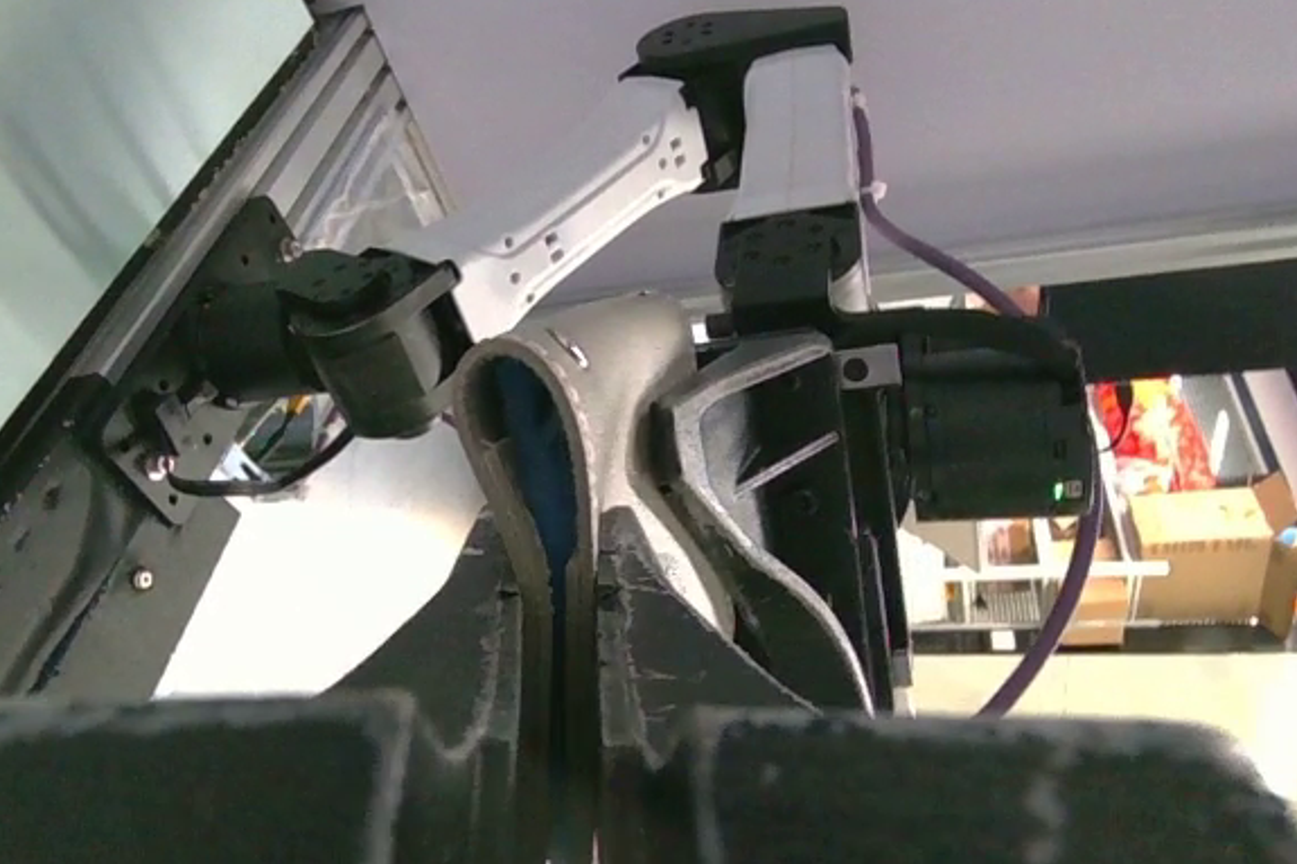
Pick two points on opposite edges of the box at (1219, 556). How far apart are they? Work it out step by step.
Actual span ~ 53.9 cm
Opposite edges: (1214, 491), (1225, 621)
Span in the image = sqrt((1225 - 1214)**2 + (621 - 491)**2) = 130 px
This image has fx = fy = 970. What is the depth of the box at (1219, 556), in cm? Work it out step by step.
Depth = focal length * actual span / span in the image = 970 * 53.9 / 130 = 402.2 cm
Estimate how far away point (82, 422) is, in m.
0.44
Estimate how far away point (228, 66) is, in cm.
56.7
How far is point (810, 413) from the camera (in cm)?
22.7
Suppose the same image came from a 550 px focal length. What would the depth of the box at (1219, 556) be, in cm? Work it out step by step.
Depth = focal length * actual span / span in the image = 550 * 53.9 / 130 = 228.0 cm
